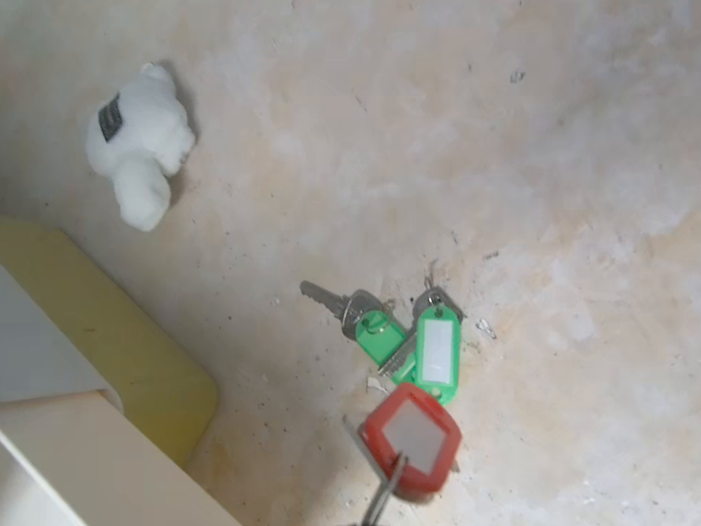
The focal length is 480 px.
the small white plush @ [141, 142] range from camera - 30 centimetres.
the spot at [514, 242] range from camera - 24 centimetres.
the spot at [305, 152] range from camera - 29 centimetres.
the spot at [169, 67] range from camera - 34 centimetres.
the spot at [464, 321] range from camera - 25 centimetres.
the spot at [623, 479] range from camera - 21 centimetres.
